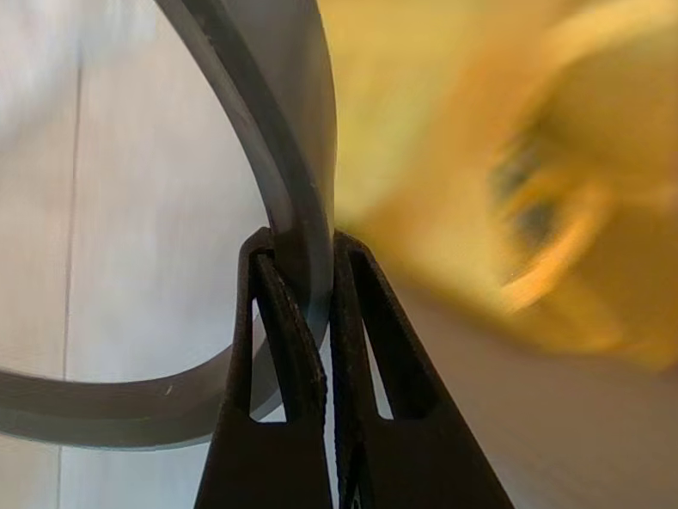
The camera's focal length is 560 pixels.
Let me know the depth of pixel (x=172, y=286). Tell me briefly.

It's roughly 23.0 inches from the lens.

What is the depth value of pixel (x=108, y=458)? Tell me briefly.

The depth is 23.4 inches.

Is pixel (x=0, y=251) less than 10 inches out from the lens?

no

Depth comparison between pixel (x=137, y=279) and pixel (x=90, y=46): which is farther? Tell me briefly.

Probably pixel (x=137, y=279).

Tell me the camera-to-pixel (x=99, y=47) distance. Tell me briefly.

18.9 inches.

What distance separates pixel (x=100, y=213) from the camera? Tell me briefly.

20.6 inches or so.

